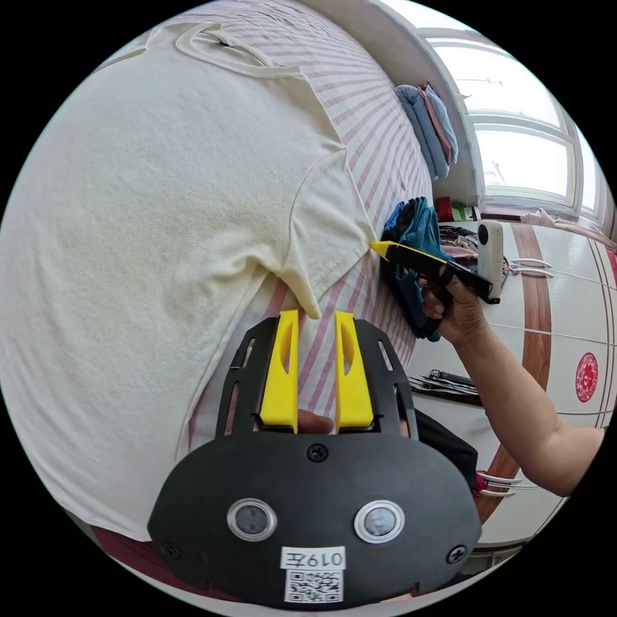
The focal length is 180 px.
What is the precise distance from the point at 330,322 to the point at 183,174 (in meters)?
0.223

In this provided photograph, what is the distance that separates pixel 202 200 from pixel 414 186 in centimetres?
70.9

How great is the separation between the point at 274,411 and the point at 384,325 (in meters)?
0.325

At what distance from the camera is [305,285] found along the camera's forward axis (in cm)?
17.4

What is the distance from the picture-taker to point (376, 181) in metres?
0.302

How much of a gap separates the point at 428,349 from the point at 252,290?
1.302 m

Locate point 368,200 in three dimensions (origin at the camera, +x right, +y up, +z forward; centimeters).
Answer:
(10.6, 20.6, 28.6)

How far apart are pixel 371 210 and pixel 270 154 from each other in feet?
0.725

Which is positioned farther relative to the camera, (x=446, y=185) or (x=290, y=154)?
(x=446, y=185)

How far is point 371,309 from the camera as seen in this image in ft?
0.997

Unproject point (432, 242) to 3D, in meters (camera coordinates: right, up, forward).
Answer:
(0.311, 0.179, 0.383)

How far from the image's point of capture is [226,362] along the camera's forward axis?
0.141 metres

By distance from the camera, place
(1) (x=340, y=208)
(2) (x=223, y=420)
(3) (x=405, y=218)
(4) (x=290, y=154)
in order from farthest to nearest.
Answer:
1. (3) (x=405, y=218)
2. (1) (x=340, y=208)
3. (4) (x=290, y=154)
4. (2) (x=223, y=420)

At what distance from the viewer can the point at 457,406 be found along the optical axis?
787 millimetres

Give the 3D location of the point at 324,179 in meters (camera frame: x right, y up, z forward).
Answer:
(0.018, 0.168, 0.192)

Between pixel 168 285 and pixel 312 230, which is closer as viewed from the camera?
pixel 168 285

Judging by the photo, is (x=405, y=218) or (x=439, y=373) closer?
(x=405, y=218)

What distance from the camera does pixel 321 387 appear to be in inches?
9.22

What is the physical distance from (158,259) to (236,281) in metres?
0.063

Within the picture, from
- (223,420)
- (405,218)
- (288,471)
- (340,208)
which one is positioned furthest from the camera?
(405,218)

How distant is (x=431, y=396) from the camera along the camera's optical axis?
919 millimetres

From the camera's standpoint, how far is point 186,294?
11.3 cm

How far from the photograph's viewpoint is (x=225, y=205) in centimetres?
12.1
